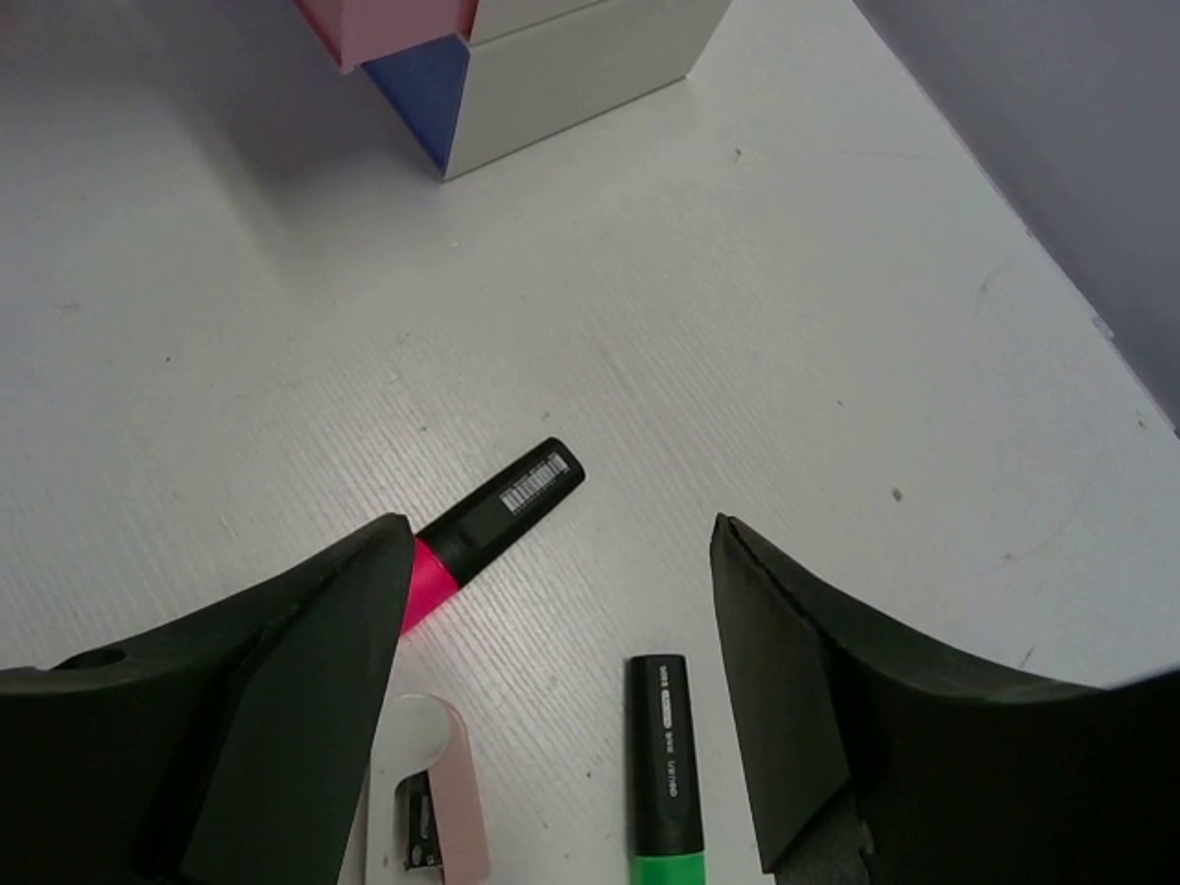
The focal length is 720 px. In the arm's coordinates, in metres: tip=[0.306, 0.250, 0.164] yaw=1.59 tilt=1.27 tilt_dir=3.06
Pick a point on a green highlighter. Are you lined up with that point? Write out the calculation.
Green highlighter: pixel (666, 788)
Going straight down, the gripper lands at: (453, 623)
Error right in the picture: about 0.084 m
Error up in the picture: about -0.059 m
Picture right, in the arm's axes = (cos(yaw), sin(yaw)) = (cos(1.59), sin(1.59)) = (-0.019, 1.000)
Picture up, in the arm's axes = (-sin(yaw), cos(yaw)) = (-1.000, -0.019)
Move = error right * picture right + error up * picture up = 0.084 * (-0.019, 1.000) + (-0.059) * (-1.000, -0.019) = (0.057, 0.085) m
Goal = tip + move = (0.306, 0.250) + (0.057, 0.085) = (0.363, 0.335) m
Distance to move = sqrt(0.057^2 + 0.085^2) = 0.102 m
Lined up (within 0.02 m)? 0.102 >= 0.02, so no
